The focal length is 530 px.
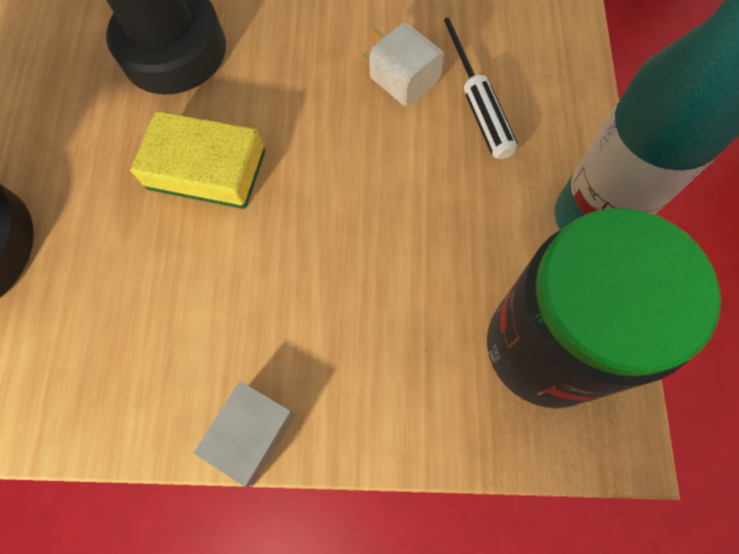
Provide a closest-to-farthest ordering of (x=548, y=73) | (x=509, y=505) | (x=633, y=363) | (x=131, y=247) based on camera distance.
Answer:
(x=633, y=363)
(x=131, y=247)
(x=548, y=73)
(x=509, y=505)

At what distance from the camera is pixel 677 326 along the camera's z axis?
23.5 centimetres

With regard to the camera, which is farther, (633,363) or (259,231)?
(259,231)

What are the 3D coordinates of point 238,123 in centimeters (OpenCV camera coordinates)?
(-11.0, -12.8, 44.3)

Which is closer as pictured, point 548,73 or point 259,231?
point 259,231

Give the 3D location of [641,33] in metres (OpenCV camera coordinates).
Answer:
(0.821, -0.734, 1.618)

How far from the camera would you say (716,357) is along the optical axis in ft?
4.248

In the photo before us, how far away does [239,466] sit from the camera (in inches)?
13.05

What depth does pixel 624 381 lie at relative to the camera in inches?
9.70

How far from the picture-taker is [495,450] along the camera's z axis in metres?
0.351

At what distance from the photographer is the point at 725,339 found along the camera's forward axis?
1308mm

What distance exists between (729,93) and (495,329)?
0.569ft

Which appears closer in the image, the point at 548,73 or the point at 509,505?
the point at 548,73

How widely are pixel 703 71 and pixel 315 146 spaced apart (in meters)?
0.274

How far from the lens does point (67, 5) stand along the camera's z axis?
1.621 ft

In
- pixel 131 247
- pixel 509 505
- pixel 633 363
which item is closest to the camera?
pixel 633 363

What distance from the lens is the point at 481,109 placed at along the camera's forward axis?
41.7 centimetres

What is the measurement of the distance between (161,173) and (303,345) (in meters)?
0.167

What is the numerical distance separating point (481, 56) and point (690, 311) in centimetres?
30.3

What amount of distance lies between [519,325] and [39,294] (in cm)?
35.1

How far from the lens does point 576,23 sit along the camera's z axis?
0.463 m

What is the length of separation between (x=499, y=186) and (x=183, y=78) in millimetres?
273

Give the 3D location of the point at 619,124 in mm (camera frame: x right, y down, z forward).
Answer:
(136, -83, 292)
